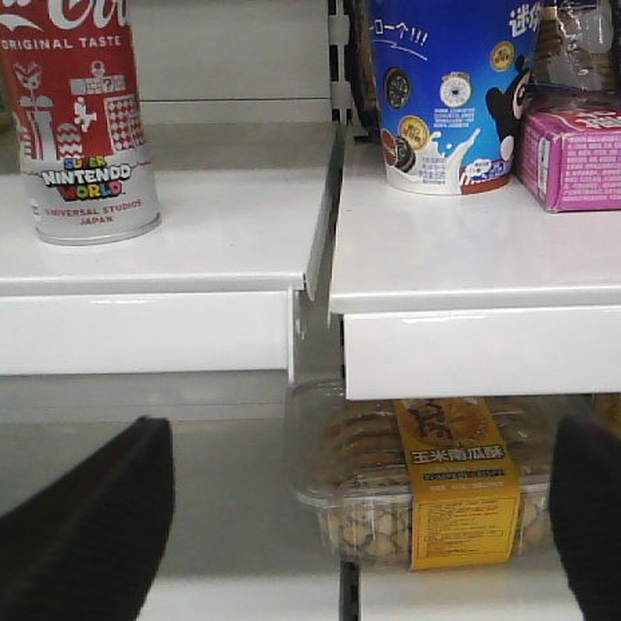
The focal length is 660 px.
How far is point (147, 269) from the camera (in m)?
0.25
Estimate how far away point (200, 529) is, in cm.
53.8
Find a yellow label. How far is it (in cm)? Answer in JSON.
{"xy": [465, 482], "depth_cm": 44.3}
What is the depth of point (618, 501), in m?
0.09
